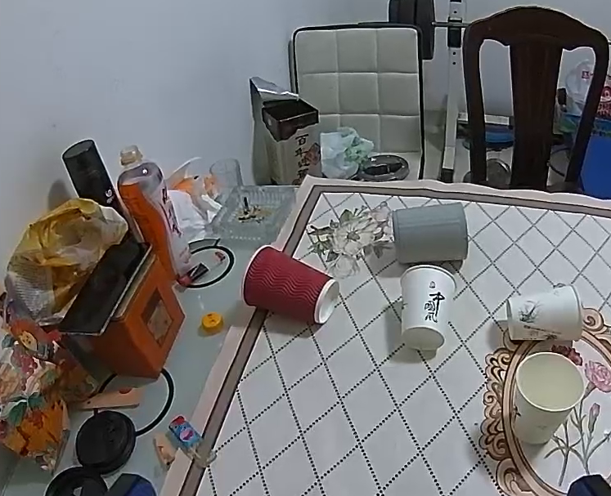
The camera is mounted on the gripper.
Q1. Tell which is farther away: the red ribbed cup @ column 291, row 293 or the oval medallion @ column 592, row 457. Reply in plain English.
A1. Comparing the oval medallion @ column 592, row 457 and the red ribbed cup @ column 291, row 293, the more distant object is the red ribbed cup.

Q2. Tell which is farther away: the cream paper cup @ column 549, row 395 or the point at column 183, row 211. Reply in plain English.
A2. Comparing the point at column 183, row 211 and the cream paper cup @ column 549, row 395, the more distant object is the point at column 183, row 211.

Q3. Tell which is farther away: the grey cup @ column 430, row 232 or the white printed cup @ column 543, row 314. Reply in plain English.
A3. Comparing the white printed cup @ column 543, row 314 and the grey cup @ column 430, row 232, the more distant object is the grey cup.

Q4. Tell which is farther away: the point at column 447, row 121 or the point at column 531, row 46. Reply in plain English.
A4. Comparing the point at column 531, row 46 and the point at column 447, row 121, the more distant object is the point at column 447, row 121.

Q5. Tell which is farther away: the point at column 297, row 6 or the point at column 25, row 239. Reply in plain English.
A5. Comparing the point at column 25, row 239 and the point at column 297, row 6, the more distant object is the point at column 297, row 6.

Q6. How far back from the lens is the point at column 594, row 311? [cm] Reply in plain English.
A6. The z-distance from the camera to the point at column 594, row 311 is 60.2 cm.

